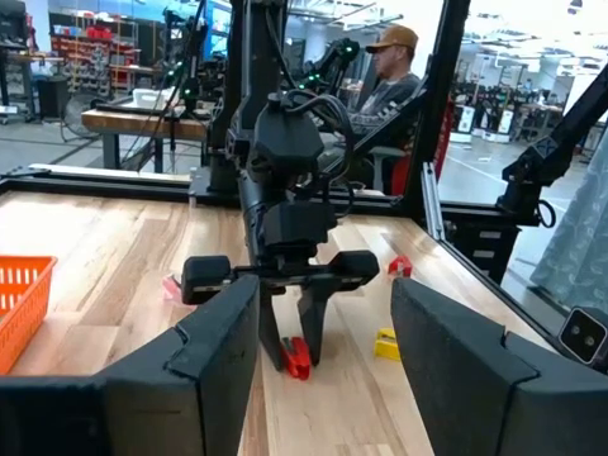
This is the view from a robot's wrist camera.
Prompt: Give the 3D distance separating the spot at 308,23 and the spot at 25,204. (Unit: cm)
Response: roughly 284.5 centimeters

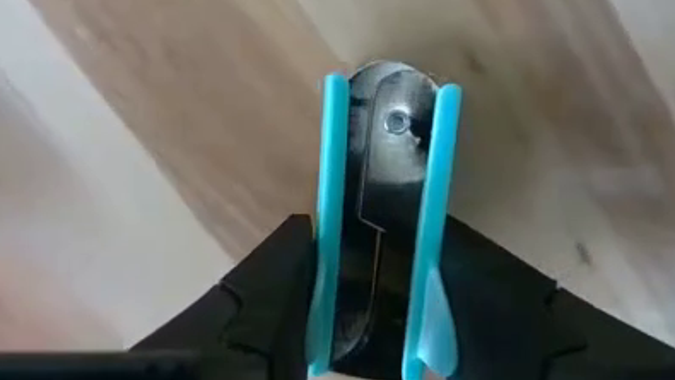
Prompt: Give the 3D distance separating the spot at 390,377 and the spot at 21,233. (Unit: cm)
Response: roughly 8.9 centimeters

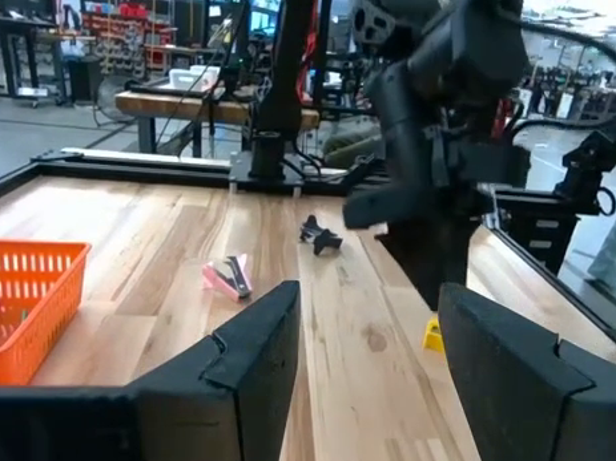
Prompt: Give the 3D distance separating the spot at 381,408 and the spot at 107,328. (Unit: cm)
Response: roughly 24.0 centimeters

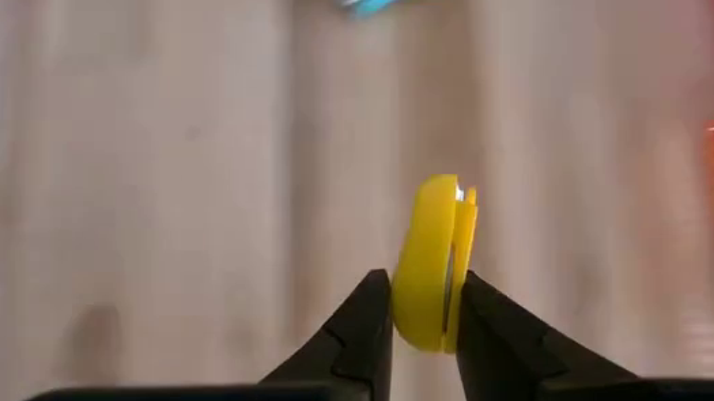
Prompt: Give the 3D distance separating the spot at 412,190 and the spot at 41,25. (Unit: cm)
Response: roughly 15.4 centimeters

